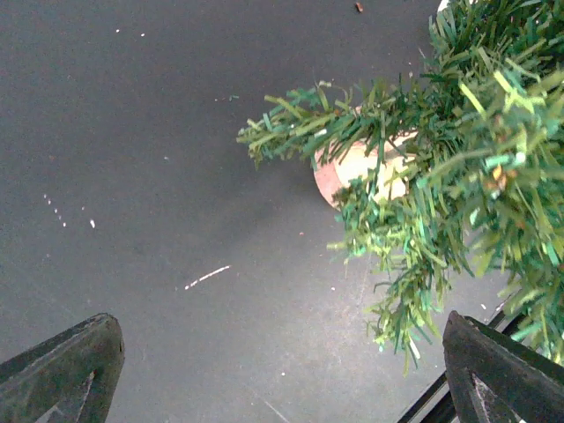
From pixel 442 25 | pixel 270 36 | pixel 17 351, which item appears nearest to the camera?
pixel 442 25

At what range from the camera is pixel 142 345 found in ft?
0.918

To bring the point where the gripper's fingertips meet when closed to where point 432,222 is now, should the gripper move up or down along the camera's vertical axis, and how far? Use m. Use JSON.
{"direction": "up", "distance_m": 0.029}

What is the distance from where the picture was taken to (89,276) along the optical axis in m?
0.275

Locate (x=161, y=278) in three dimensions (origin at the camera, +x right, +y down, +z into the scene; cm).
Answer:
(-10.1, 5.4, 28.8)

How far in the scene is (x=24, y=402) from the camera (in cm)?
6.1

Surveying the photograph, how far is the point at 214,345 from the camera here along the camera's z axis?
0.962ft

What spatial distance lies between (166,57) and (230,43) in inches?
2.35

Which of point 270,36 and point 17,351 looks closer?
point 17,351

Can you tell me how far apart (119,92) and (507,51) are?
0.280 m

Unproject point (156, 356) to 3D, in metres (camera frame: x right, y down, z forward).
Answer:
(-0.104, 0.117, 0.281)

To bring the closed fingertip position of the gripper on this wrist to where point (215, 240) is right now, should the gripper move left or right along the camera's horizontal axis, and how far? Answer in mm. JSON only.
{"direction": "left", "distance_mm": 59}

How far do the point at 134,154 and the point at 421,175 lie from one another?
0.235 metres

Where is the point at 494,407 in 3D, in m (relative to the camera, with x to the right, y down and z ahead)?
(0.048, 0.044, 0.078)

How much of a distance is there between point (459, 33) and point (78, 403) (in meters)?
0.205

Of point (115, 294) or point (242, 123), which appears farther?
point (242, 123)

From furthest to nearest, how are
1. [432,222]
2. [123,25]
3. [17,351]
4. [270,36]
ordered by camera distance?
[270,36], [123,25], [17,351], [432,222]

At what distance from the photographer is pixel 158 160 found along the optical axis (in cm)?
29.6

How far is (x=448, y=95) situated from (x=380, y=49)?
215 mm

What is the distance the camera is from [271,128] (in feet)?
0.484

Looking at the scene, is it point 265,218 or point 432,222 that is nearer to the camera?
point 432,222

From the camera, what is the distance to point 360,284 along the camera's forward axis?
13.00 inches

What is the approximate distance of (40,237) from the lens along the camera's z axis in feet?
0.884

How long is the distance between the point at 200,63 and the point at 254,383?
0.948 ft

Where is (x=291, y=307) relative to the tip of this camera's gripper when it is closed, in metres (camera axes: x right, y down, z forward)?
(0.007, 0.051, 0.216)

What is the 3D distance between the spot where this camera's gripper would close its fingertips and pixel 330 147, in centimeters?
9.4

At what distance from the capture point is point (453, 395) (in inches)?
3.50
